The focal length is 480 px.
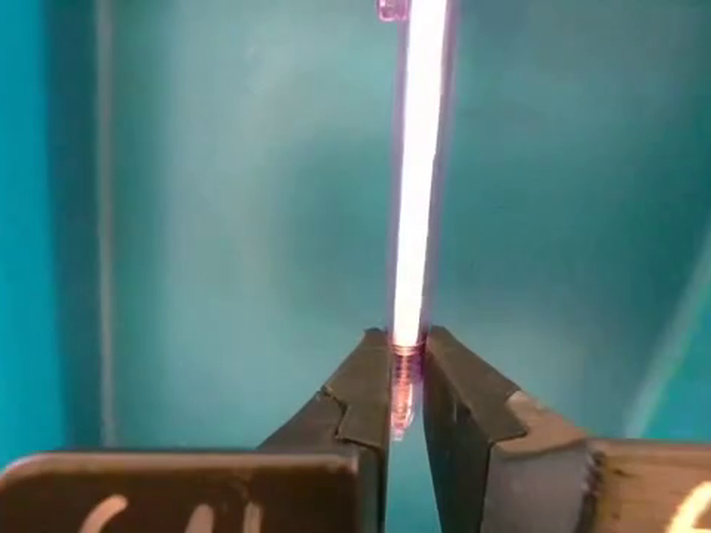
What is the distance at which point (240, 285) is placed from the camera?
14.6 centimetres

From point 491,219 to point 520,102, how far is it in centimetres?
3.0

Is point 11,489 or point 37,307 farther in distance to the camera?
point 37,307

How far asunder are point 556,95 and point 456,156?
28 mm

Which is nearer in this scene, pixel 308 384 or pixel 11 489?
pixel 11 489

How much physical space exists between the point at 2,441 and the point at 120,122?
0.099 m

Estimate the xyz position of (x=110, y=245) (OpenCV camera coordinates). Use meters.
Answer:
(-0.074, -0.006, 0.147)

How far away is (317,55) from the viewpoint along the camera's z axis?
0.401 ft

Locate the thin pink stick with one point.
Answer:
(416, 178)

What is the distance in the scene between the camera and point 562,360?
5.49 inches

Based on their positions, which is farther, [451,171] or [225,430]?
[225,430]

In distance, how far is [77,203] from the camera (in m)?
0.138

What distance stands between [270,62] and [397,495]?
0.143m

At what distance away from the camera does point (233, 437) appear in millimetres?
164

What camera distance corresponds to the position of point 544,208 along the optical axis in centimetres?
12.7

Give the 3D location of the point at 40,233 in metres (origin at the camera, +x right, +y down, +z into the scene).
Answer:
(-0.090, -0.010, 0.139)

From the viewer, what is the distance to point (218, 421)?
0.163 meters

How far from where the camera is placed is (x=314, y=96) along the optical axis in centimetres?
12.6
